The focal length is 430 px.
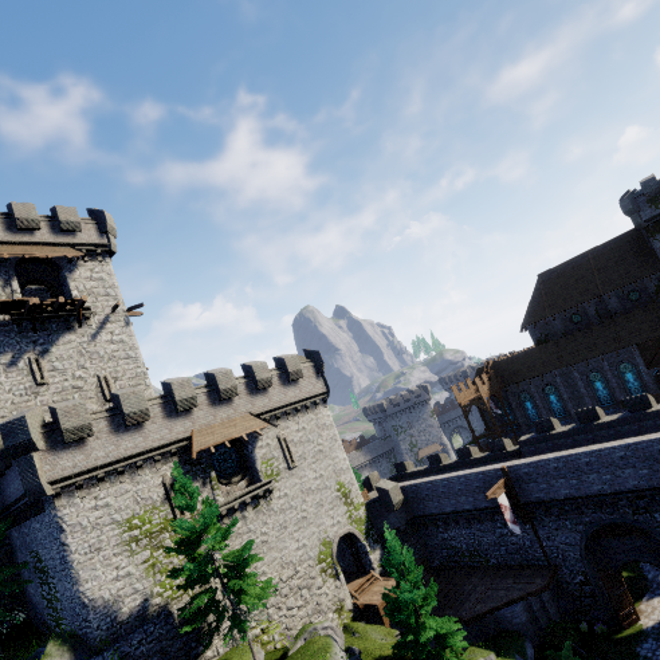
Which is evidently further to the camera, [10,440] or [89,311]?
[89,311]

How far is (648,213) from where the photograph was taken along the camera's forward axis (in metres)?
44.1

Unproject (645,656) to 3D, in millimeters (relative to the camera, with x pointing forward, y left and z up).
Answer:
(21908, -17097, -17748)

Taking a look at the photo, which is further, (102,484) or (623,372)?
(623,372)

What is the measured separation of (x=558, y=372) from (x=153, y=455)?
44106 millimetres

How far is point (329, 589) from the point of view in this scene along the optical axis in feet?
90.1

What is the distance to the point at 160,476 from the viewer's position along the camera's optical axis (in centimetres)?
2376

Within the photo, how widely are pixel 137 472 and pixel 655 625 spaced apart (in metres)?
31.3

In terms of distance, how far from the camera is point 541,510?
27461 millimetres

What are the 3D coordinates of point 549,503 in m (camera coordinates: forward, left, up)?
(26.68, -14.05, -11.23)

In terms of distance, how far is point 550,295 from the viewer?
172 ft

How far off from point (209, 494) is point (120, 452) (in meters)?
5.80

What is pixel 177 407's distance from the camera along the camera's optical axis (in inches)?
996

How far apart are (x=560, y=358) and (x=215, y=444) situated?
40.8m

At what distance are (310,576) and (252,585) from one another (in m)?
7.45

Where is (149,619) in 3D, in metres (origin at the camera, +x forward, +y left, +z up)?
(20.62, 9.05, -14.54)

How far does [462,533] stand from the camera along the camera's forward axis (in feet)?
103

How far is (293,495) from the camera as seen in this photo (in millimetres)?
28852

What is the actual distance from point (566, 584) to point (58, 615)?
30258 millimetres

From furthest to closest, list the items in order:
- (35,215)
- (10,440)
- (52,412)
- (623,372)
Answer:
(623,372) → (35,215) → (52,412) → (10,440)

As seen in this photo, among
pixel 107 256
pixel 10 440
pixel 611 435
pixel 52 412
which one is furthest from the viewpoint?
pixel 107 256

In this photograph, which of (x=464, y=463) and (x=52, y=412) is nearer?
(x=52, y=412)

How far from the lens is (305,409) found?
32.6 meters
